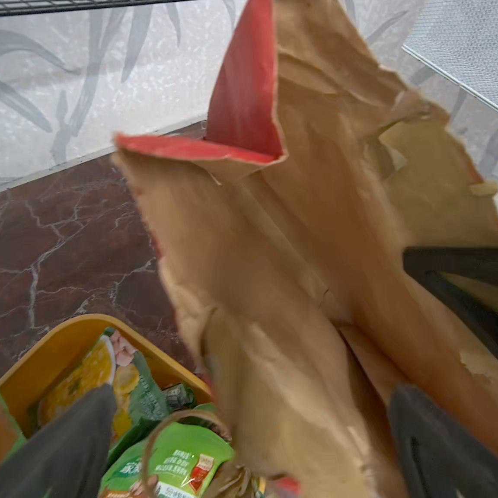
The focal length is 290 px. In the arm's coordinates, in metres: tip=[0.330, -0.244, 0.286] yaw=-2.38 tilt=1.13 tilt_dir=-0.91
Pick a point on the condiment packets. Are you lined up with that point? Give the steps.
Condiment packets: at (178, 459)
Spot straight below the gripper: (204, 446)
Gap right in the image ≈ -0.021 m
Gap up in the image ≈ -0.009 m
Image right, in the arm's axes = (cos(yaw), sin(yaw)) = (cos(-2.38), sin(-2.38)) = (-0.724, -0.690)
Image up, in the arm's axes = (-sin(yaw), cos(yaw)) = (0.690, -0.724)
Move = gap right · image right + gap up · image up = -0.021 · (-0.724, -0.690) + (-0.009) · (0.690, -0.724) = (0.009, 0.021) m
Goal = tip + move = (0.330, -0.244) + (0.009, 0.021) = (0.339, -0.223) m
Length of the move = √(0.009² + 0.021²) = 0.023 m
Lined up (within 0.02 m)? 0.023 ≥ 0.02, so no
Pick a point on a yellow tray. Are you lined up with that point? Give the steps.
Yellow tray: at (49, 361)
Spot straight below the gripper: (204, 446)
Gap right in the image ≈ -0.157 m
Gap up in the image ≈ 0.066 m
Image right, in the arm's axes = (cos(yaw), sin(yaw)) = (cos(-2.38), sin(-2.38)) = (-0.724, -0.690)
Image up, in the arm's axes = (-sin(yaw), cos(yaw)) = (0.690, -0.724)
Move = gap right · image right + gap up · image up = -0.157 · (-0.724, -0.690) + 0.066 · (0.690, -0.724) = (0.159, 0.061) m
Goal = tip + move = (0.330, -0.244) + (0.159, 0.061) = (0.489, -0.183) m
Length of the move = √(0.159² + 0.061²) = 0.170 m
Lined up (within 0.02 m)? 0.170 ≥ 0.02, so no
